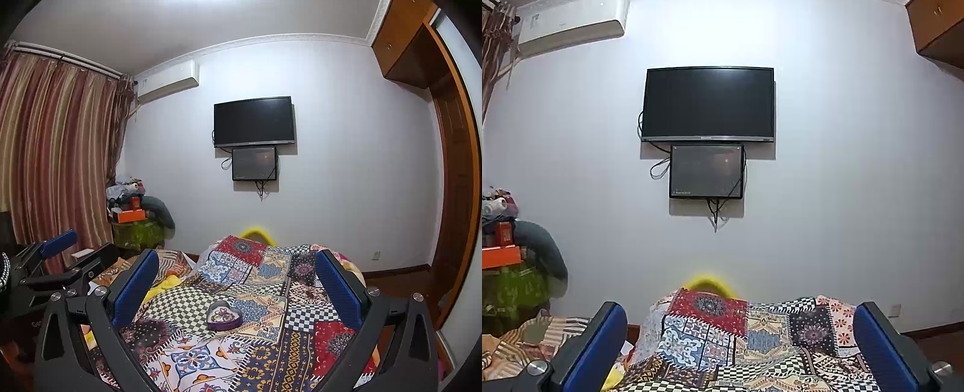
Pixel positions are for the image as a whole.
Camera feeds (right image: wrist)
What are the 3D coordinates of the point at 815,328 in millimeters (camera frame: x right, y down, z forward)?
(295, 418, 860)

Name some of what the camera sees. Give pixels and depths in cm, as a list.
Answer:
- black TV [708, 104]: 158.8 cm
- smaller screen [706, 171]: 157.7 cm

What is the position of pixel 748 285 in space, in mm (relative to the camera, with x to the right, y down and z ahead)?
(142, 500, 1648)

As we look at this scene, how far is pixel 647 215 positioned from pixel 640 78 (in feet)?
2.697

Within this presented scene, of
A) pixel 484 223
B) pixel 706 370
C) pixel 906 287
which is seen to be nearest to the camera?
pixel 706 370

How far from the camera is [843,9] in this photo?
1656 mm

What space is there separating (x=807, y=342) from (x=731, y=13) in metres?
1.841

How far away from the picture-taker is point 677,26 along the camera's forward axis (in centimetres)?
167.4

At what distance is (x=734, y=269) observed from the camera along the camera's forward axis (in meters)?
1.649

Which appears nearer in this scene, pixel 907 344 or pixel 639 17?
pixel 907 344

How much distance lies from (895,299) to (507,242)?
7.627 ft

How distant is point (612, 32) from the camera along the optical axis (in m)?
1.651

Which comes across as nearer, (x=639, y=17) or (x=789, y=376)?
(x=789, y=376)

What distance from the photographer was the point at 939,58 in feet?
5.207

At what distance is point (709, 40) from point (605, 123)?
79.8 centimetres

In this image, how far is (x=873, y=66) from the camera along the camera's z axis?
1.645 m

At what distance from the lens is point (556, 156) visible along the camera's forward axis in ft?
5.483

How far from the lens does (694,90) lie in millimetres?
1593
